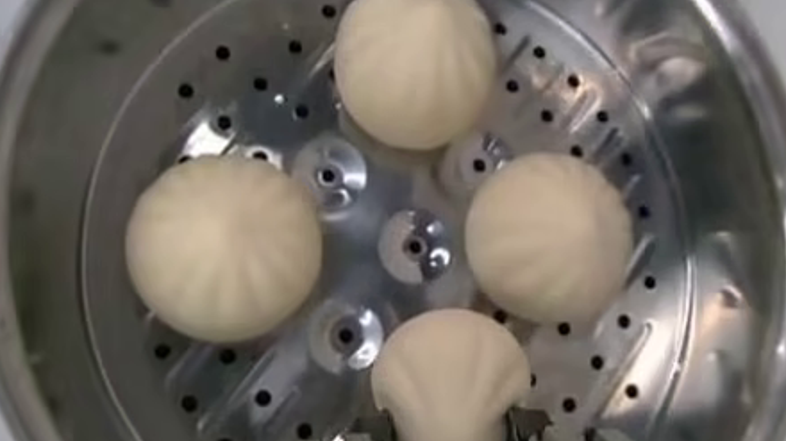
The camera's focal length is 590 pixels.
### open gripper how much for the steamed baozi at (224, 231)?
7.4 centimetres

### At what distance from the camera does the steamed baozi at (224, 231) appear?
21.5 centimetres

